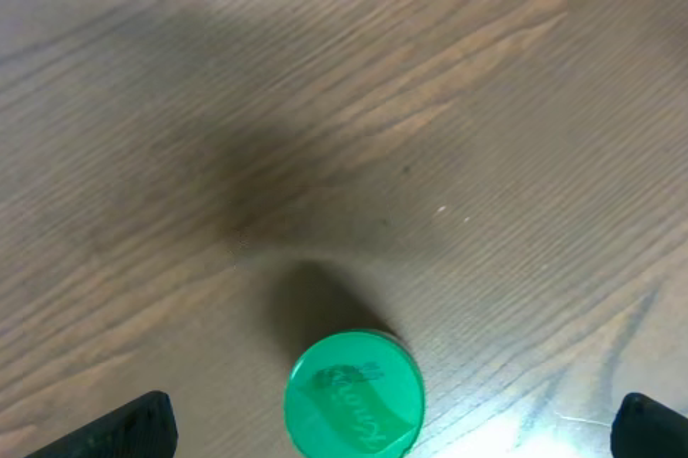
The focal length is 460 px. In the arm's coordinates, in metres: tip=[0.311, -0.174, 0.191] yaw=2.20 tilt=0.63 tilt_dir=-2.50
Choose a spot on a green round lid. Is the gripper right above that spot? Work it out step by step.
Green round lid: at (355, 383)
Spot straight below the gripper: (388, 373)
Gap right in the image ≈ -0.015 m
Gap up in the image ≈ -0.005 m
Image right, in the arm's axes = (cos(yaw), sin(yaw)) = (cos(2.20), sin(2.20)) = (-0.589, 0.808)
Image up, in the arm's axes = (-sin(yaw), cos(yaw)) = (-0.808, -0.589)
Move = gap right × image right + gap up × image up = -0.015 × (-0.589, 0.808) + (-0.005) × (-0.808, -0.589) = (0.013, -0.009) m
Target = tip + move = (0.311, -0.174) + (0.013, -0.009) = (0.324, -0.183) m
Length of the move = √(0.013² + (-0.009)²) = 0.016 m
Lined up (within 0.02 m)? 0.016 < 0.02, so yes
